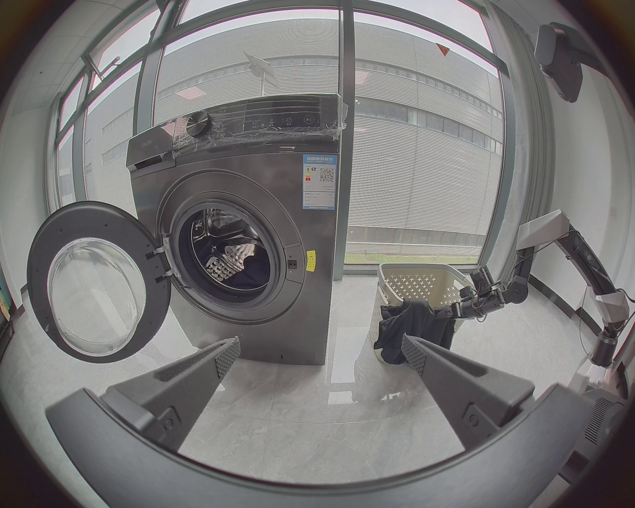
Question: How far does the spot at (383, 353) lie from the point of view of this shot?
1: 29.1 centimeters
2: 45.2 centimeters
Answer: 2

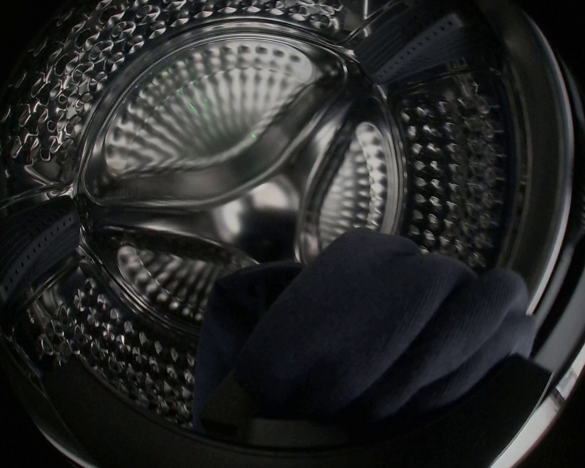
Question: How far does the spot at (225, 180) lie from the point of view of this shot?
1: 20.3 centimeters
2: 14.3 centimeters
Answer: 2

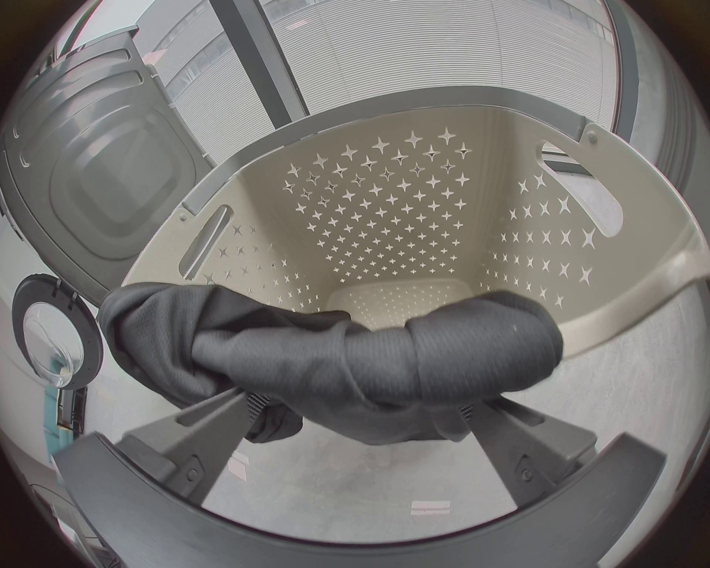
Question: How far does the spot at (301, 282) lie from the point of view of this shot?
1: 51.2 centimeters
2: 35.8 centimeters
Answer: 2

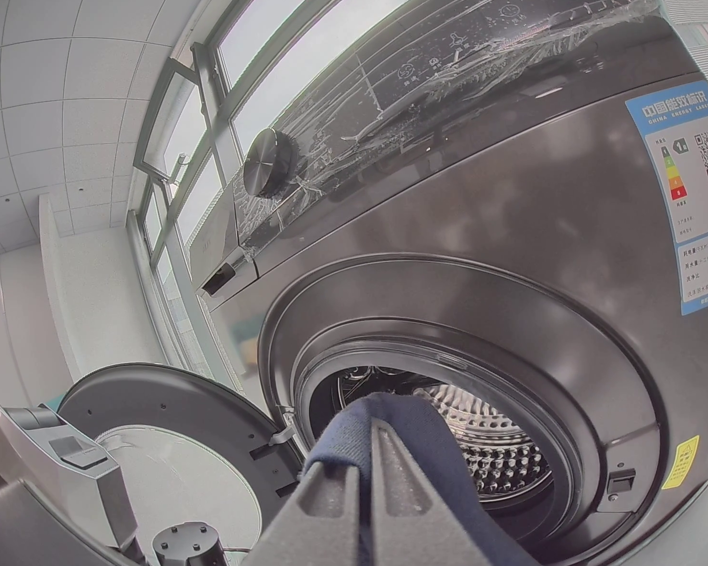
Question: How far does the drum at (482, 440) lie from the point of view of this shot?
1: 43.5 centimeters
2: 74.0 centimeters
Answer: 1

